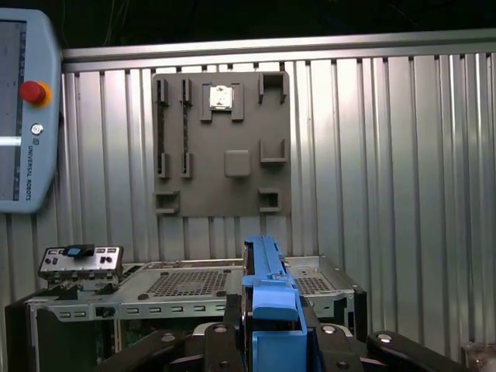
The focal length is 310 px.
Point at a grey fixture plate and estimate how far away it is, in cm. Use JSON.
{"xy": [220, 142], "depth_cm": 46.3}
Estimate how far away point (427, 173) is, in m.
0.473
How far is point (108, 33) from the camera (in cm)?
131.8
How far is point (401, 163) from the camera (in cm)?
47.3
